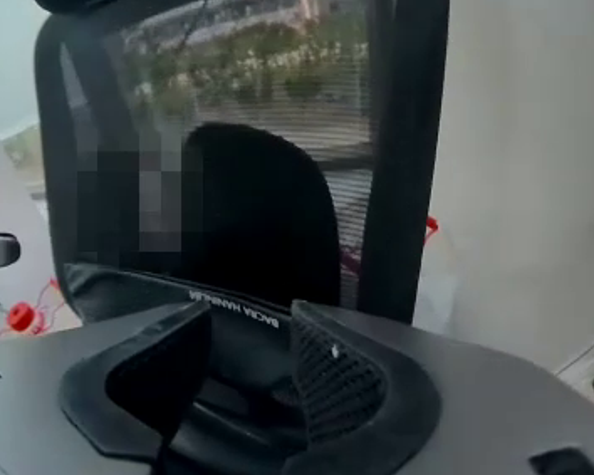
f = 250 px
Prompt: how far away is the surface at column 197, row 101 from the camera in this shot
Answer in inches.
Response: about 7.5 inches

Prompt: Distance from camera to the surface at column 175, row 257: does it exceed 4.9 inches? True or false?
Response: true

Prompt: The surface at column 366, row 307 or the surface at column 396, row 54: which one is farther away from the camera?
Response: the surface at column 366, row 307

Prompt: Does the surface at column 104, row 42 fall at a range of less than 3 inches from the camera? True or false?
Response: false

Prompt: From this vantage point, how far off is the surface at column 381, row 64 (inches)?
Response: about 6.2 inches

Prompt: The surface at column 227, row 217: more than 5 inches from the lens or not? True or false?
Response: true

